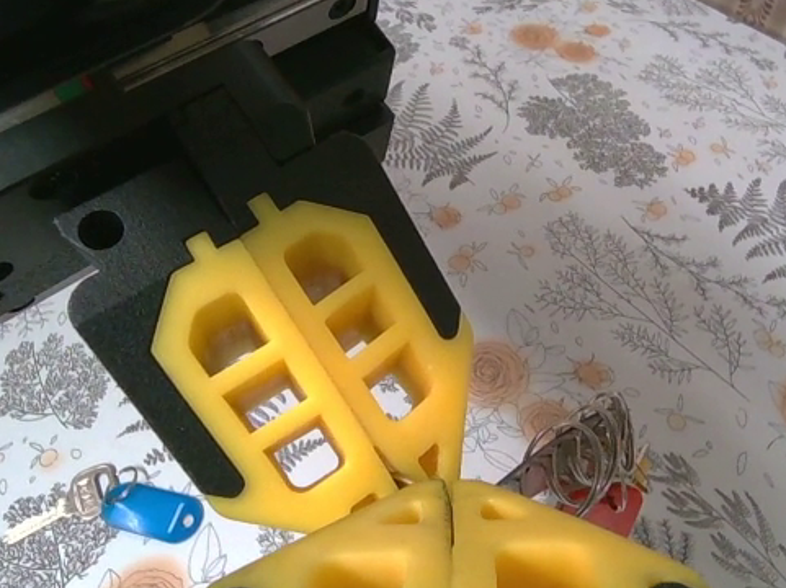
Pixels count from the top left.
Please estimate the real-world length of the blue key at [167, 515], taking its longest visible dimension.
Options: 2 inches | 1 inch
=> 2 inches
